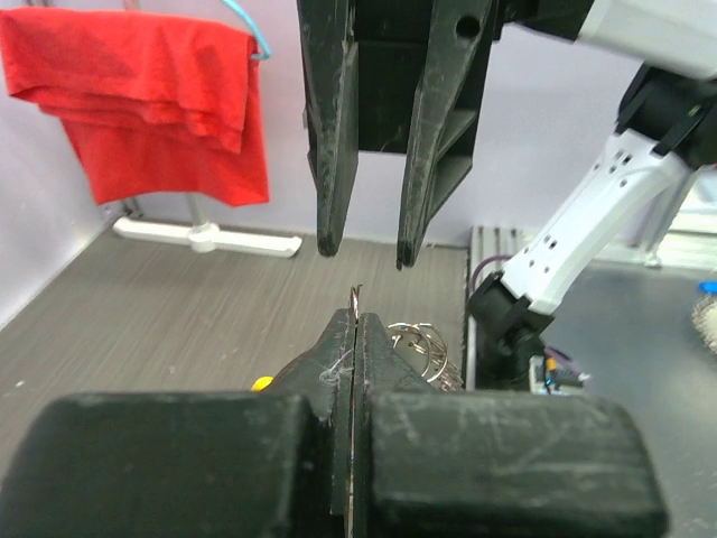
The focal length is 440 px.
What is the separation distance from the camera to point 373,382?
8.6cm

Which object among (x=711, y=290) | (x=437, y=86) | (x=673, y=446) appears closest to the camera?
(x=437, y=86)

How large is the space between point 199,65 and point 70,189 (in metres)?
0.46

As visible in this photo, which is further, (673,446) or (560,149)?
(560,149)

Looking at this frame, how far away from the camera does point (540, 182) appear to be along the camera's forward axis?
730 millimetres

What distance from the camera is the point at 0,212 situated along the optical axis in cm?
67.7

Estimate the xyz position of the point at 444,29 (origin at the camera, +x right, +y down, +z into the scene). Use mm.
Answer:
(29, -80, 145)

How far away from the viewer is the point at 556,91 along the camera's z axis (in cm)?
63.2

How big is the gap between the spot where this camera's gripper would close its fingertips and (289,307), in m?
0.55

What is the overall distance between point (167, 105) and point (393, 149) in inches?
18.00

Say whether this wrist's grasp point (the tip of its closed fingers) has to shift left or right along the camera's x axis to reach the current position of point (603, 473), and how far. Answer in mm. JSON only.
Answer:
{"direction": "right", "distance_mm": 20}

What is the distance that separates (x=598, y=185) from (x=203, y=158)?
49.1cm

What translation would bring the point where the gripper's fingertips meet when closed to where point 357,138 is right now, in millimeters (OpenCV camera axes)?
(2, -75, 42)

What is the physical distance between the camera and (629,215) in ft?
1.40

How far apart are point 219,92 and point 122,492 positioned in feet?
1.87

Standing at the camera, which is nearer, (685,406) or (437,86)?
(437,86)

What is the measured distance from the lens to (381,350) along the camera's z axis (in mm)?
106

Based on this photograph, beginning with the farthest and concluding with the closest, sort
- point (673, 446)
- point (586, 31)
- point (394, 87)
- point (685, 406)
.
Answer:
point (685, 406) > point (673, 446) > point (586, 31) > point (394, 87)

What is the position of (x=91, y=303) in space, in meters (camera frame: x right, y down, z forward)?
(-0.436, 0.053, 0.710)

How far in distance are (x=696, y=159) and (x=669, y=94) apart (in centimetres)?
6.2

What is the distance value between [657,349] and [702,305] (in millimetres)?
127

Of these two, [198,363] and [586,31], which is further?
[198,363]

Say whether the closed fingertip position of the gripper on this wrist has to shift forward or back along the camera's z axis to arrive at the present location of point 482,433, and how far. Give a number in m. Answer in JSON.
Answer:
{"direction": "back", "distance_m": 0.116}

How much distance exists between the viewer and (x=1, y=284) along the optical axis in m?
0.69

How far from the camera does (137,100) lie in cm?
56.0

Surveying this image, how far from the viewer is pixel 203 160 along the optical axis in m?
0.61

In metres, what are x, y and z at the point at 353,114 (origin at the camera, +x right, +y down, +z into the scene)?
(-0.002, -0.061, 0.172)
